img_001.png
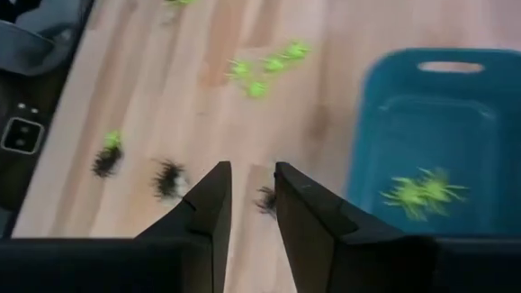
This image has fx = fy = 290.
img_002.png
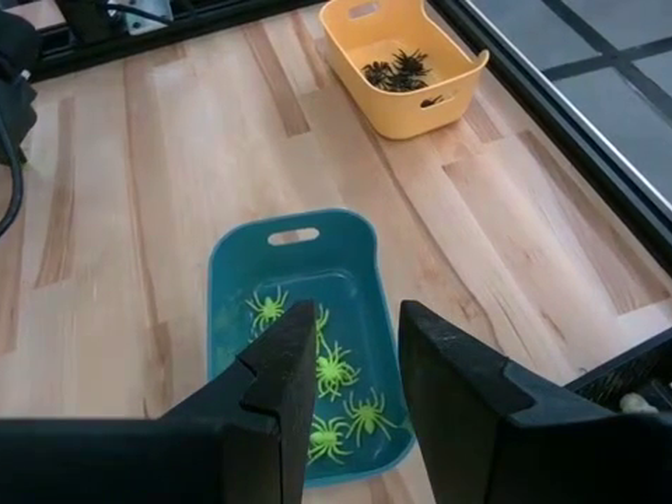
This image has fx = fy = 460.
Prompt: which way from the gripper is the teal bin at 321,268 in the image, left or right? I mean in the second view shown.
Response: Left.

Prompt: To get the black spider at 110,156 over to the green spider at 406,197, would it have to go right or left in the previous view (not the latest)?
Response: Right.

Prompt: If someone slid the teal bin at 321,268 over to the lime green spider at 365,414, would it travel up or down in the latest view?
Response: Down.

